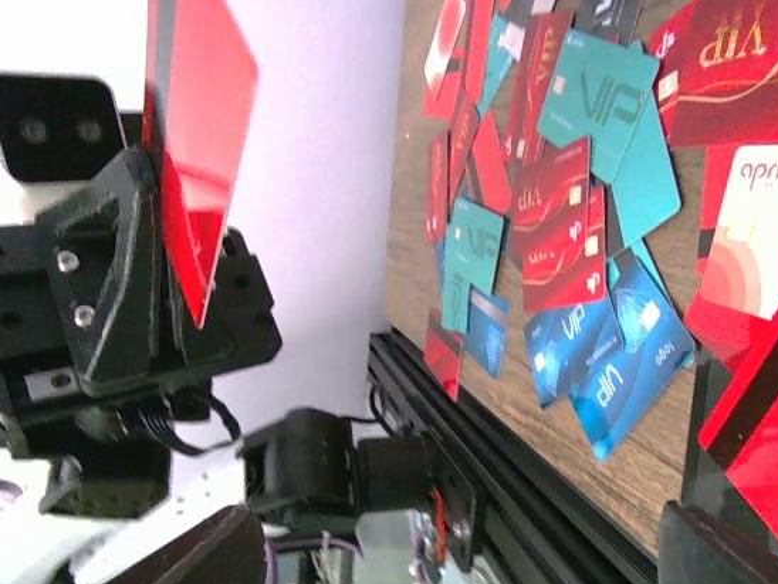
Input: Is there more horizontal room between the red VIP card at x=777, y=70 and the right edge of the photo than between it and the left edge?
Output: no
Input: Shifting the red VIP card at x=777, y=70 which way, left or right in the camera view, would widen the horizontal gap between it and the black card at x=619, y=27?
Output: right
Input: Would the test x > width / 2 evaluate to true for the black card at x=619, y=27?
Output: yes
